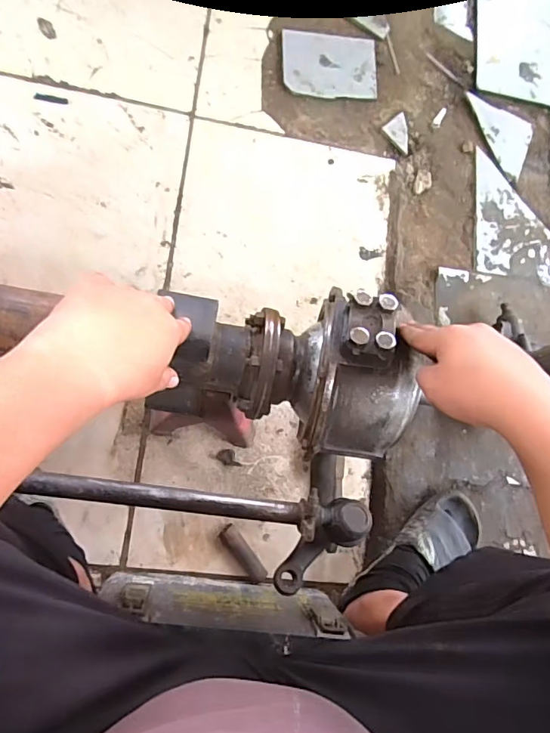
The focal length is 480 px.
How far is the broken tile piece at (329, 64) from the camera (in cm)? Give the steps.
Opposite edges: (281, 61), (376, 71)
Physical size: about 18.2 cm
Size in pixels = sqrt((376 - 281)^2 + (71 - 61)^2) = 96 px
Depth = focal length * physical size / size in pixels = 480 * 18.2 / 96 = 91.0 cm
